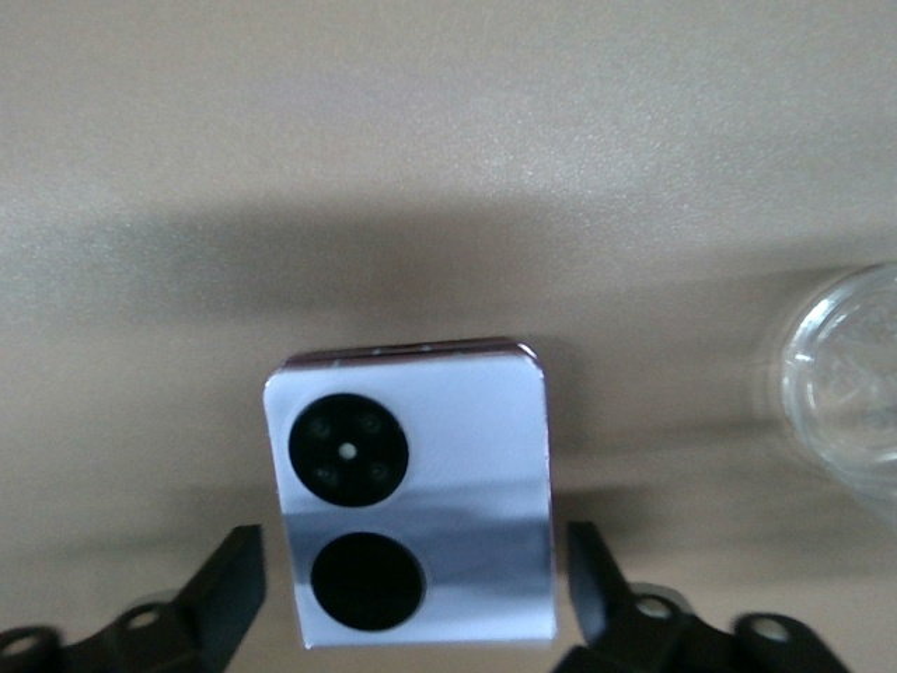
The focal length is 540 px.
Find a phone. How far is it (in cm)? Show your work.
Position in the image: (409, 449)
Opposite edges: (279, 499), (548, 488)
Size in the image = √((548 - 279)² + (499 - 488)²) = 269 px
True size ≈ 7.1 cm
Distance = focal length × true size / size in the image = 540 × 7.1 / 269 = 14.3 cm
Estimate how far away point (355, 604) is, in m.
0.150
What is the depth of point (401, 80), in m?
0.137
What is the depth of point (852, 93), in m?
0.134
